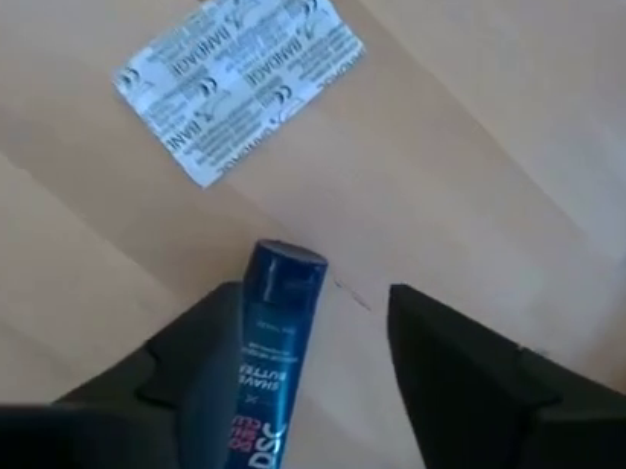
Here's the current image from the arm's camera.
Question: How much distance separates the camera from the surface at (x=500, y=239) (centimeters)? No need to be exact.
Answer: 23

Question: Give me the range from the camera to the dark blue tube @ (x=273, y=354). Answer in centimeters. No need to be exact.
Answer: 18

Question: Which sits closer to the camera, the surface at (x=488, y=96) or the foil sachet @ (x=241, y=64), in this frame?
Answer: foil sachet @ (x=241, y=64)

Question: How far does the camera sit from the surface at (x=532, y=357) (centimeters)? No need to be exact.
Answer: 8

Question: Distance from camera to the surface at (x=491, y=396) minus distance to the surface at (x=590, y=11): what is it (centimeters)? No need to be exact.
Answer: -17

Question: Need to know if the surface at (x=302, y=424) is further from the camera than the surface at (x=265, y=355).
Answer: yes

